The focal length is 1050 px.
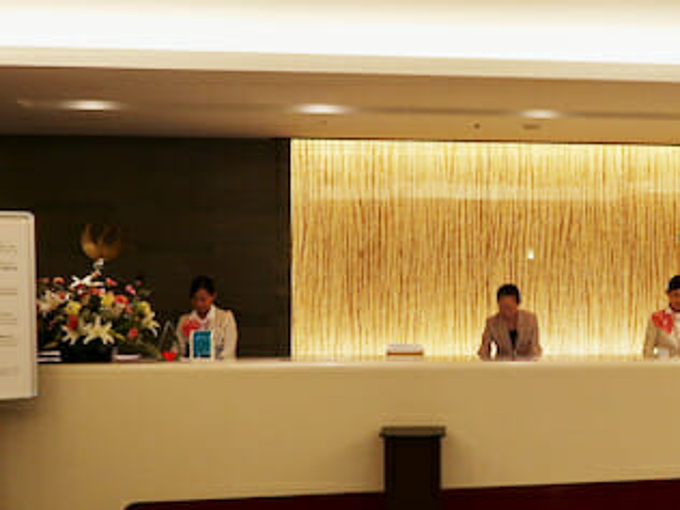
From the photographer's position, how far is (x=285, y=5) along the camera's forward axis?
6909mm

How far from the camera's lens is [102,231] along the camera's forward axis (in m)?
9.76

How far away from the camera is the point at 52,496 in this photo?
6.90 metres

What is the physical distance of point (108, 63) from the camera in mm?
6815

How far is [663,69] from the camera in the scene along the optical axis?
6.76 meters

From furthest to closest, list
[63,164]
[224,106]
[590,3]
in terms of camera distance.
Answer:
[63,164]
[224,106]
[590,3]

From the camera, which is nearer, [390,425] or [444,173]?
[390,425]

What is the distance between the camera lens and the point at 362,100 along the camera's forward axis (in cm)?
780

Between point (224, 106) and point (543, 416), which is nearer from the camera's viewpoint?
point (543, 416)

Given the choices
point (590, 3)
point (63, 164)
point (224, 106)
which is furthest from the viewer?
point (63, 164)

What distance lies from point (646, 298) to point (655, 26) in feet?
12.1

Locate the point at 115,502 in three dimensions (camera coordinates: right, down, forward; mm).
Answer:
(-1418, 1585, 6891)

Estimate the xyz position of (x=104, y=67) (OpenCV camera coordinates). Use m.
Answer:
(-1.42, -1.14, 6.86)

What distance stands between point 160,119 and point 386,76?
2.73 meters

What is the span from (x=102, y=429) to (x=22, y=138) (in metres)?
3.99

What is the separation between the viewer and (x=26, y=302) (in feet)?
21.8

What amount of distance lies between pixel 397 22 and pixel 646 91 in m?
1.76

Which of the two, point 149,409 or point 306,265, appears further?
point 306,265

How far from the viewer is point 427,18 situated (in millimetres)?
7148

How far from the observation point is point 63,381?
22.7 feet

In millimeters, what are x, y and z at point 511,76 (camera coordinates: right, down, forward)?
(1096, -1141, 6725)

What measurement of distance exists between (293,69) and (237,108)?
5.29 feet

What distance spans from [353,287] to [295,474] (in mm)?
3438
